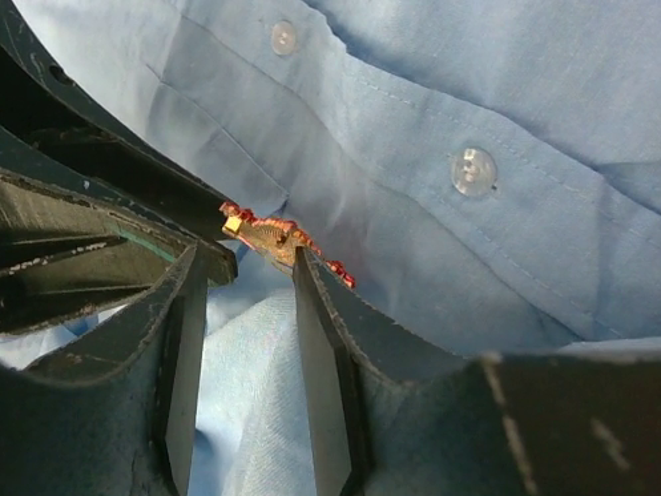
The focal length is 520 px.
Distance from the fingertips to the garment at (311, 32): 7.4cm.
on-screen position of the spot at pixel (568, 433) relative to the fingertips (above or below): Below.
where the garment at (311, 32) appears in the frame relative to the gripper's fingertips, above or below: Above.
